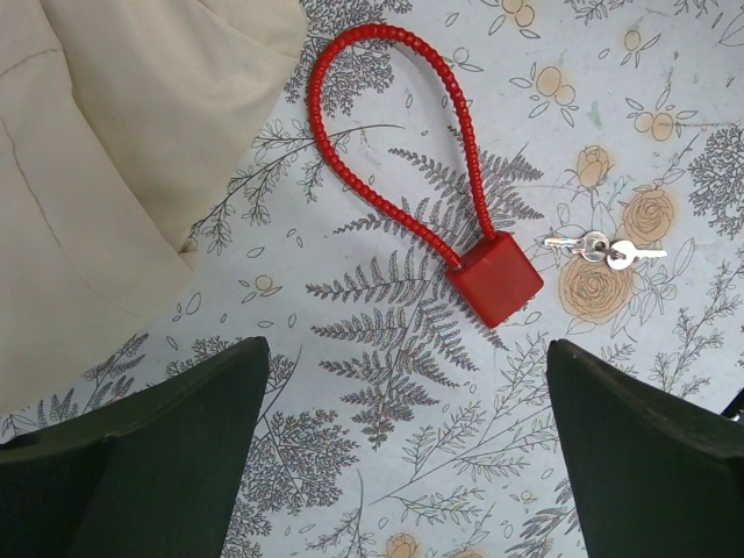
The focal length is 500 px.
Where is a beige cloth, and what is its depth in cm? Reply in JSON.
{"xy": [72, 174], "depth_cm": 15.3}
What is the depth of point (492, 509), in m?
0.27
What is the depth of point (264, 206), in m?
0.22
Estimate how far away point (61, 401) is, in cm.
22.3
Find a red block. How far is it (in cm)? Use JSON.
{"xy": [496, 279], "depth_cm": 22.0}
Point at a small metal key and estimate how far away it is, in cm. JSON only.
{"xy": [592, 244], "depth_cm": 24.2}
